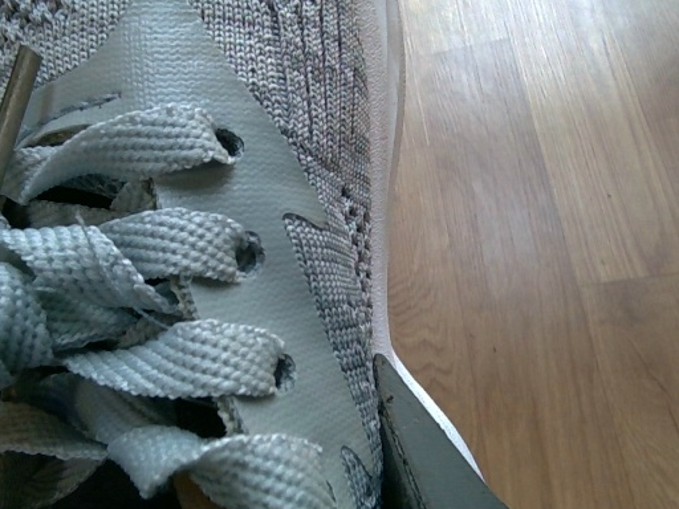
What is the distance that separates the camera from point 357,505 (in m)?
0.067

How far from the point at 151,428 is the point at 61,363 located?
1.5cm

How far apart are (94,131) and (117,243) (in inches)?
0.62

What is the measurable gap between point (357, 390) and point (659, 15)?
0.679 meters

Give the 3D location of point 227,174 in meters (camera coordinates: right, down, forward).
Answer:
(-0.015, -0.011, 0.071)

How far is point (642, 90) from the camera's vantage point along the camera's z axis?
1.831 feet

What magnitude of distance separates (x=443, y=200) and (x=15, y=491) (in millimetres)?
518

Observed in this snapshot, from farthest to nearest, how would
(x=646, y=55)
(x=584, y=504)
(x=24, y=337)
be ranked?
(x=646, y=55) → (x=584, y=504) → (x=24, y=337)

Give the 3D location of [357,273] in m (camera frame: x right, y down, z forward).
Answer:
(0.003, 0.003, 0.085)

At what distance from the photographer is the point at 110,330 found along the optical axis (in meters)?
0.065

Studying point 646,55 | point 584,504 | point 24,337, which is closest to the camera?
point 24,337

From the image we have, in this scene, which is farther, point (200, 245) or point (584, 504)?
point (584, 504)

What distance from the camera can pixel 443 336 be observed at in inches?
20.21

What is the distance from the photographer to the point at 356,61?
3.92 inches

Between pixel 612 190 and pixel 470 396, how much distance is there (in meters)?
0.247

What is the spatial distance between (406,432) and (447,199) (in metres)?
0.507

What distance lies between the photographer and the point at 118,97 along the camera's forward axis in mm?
73

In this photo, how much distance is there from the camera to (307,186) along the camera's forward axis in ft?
0.255

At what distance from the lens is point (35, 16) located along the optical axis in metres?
0.082

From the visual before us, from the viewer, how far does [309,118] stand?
8.4cm

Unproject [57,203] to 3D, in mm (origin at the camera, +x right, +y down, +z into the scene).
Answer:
(-41, -7, 74)

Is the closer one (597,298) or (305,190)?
(305,190)

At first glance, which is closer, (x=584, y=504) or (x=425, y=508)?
(x=425, y=508)
